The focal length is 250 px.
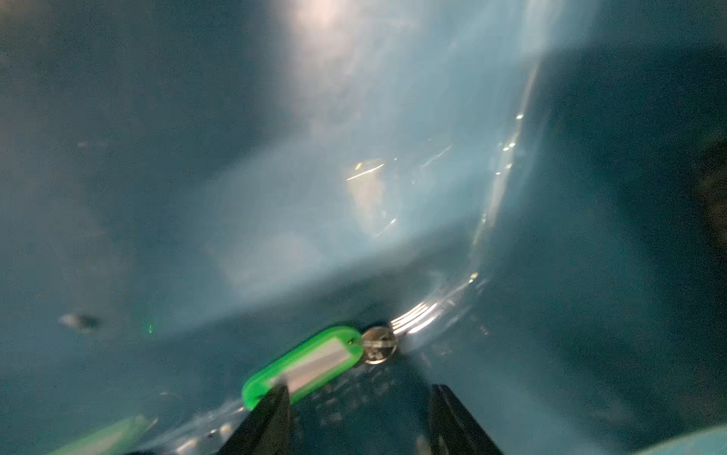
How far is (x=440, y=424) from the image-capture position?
8.2 centimetres

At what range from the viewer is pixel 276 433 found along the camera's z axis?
8.0cm

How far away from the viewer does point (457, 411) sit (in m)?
0.074

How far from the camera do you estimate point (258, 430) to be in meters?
0.072
